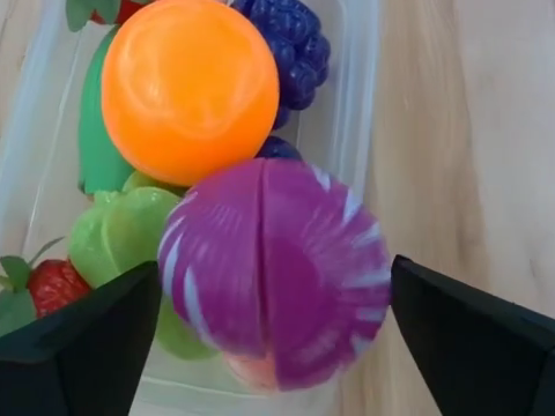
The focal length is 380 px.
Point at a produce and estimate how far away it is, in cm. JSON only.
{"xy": [189, 88], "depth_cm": 9.2}
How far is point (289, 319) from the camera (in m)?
0.07
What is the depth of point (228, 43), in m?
0.10
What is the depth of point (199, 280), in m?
0.08
